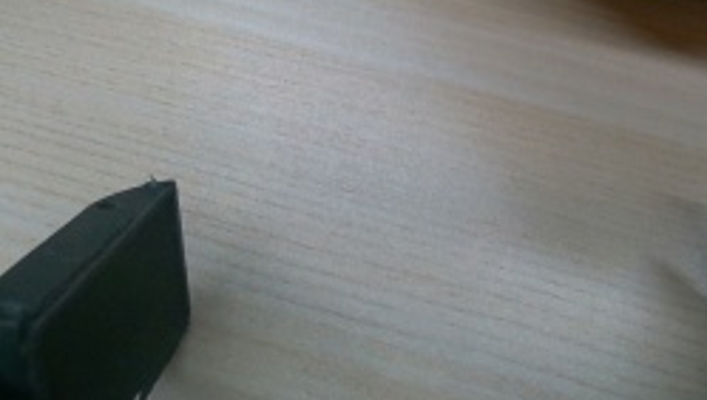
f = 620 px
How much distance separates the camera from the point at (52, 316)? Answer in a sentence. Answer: It's roughly 59 millimetres from the lens.
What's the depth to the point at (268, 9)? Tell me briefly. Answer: 133 millimetres.
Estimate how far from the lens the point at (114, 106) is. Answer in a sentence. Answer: It's roughly 124 millimetres from the lens.
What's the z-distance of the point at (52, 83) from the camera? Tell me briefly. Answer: 127 millimetres.
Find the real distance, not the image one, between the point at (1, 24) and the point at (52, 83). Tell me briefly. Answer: 22 millimetres or so.
